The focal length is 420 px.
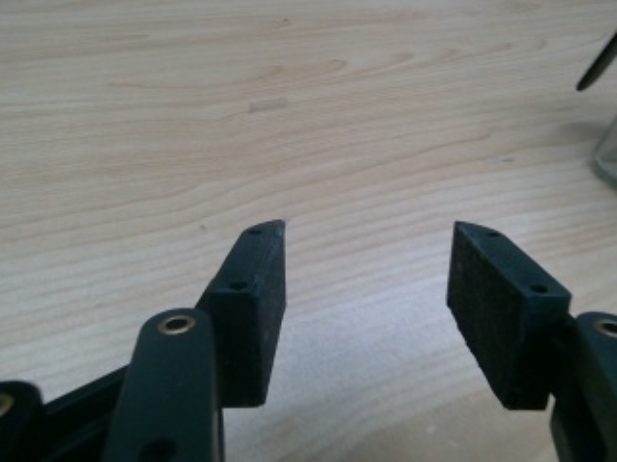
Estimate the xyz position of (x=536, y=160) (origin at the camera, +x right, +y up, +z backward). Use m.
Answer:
(0.121, 0.037, -0.216)

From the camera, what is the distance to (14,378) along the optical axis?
0.134m

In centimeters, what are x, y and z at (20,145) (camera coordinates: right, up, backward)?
(-13.8, 4.1, -20.6)

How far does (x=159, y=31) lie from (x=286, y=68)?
97mm

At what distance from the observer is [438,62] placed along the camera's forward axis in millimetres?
280

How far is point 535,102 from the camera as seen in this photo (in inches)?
9.98

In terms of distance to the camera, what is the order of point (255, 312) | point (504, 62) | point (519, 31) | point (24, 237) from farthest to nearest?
point (519, 31) → point (504, 62) → point (24, 237) → point (255, 312)

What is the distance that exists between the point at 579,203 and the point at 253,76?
193 millimetres

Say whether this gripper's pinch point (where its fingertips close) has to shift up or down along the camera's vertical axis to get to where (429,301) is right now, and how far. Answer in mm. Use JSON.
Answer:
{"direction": "down", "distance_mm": 19}

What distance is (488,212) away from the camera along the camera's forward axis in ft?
0.620

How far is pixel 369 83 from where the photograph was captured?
0.257 metres

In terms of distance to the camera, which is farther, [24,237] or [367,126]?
[367,126]

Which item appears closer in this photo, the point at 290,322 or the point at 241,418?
the point at 241,418

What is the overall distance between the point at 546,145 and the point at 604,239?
2.68 inches

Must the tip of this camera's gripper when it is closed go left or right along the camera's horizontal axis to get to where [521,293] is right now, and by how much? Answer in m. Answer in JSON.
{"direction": "right", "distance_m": 0.021}

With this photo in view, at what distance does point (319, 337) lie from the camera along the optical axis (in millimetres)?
146

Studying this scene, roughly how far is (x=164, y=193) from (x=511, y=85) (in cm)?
22.5

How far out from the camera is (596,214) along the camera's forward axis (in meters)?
0.191

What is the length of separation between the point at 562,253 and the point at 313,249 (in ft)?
0.353

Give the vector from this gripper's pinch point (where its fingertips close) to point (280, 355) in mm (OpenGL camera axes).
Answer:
(-24, -34, -29)

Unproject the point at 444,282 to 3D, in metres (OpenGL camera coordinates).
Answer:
(0.054, -0.020, -0.164)

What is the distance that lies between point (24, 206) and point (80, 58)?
12.5 centimetres

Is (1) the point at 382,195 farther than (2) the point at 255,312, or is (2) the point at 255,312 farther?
(1) the point at 382,195

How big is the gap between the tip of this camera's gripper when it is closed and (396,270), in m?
0.058

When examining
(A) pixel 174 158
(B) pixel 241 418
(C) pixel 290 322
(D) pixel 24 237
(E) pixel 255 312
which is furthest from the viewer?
(A) pixel 174 158

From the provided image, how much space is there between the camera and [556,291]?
69mm

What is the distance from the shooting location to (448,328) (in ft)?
0.493
